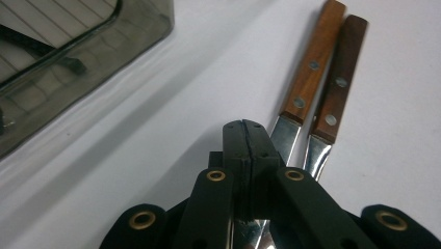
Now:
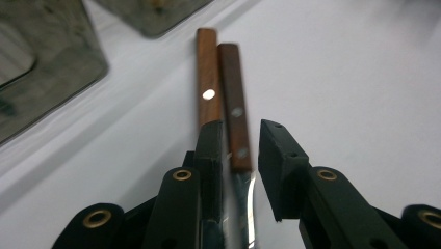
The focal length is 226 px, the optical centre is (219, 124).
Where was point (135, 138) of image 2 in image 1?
[212, 103]
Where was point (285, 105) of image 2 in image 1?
[365, 72]
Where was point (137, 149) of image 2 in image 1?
[216, 115]
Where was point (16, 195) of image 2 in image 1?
[95, 160]
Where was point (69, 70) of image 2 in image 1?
[142, 22]
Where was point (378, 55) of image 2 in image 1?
out of view
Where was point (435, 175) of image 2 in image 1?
out of view
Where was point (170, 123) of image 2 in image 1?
[246, 88]
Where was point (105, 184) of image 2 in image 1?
[187, 151]
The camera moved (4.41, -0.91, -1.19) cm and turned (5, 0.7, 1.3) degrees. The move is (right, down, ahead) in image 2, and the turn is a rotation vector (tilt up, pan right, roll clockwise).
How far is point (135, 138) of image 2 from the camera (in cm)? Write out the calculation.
Match in image 1: (212, 103)
Lens distortion: small
With the camera's turn undone = (212, 103) rotated by (-5, -0.7, -1.3) degrees = (209, 123)
Parallax in x = 209 - 135 = 74 px
Pixels from centre = 209 - 219 = -10 px
Depth = (focal length · move right - pixels from centre · move ahead) / parallax = (226 · 4.41 - (-10) · (-1.19)) / 74 = (996.66 - 11.9) / 74 = 984.76 / 74 = 13.3 cm
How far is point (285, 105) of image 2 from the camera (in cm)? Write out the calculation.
Match in image 1: (365, 72)
Lens distortion: small
With the camera's turn undone = (365, 72) rotated by (-5, -0.7, -1.3) degrees = (358, 90)
Parallax in x = 358 - 285 = 73 px
Pixels from centre = 358 - 219 = 139 px
Depth = (focal length · move right - pixels from centre · move ahead) / parallax = (226 · 4.41 - 139 · (-1.19)) / 73 = (996.66 - (-165.41)) / 73 = 1162.07 / 73 = 15.9 cm
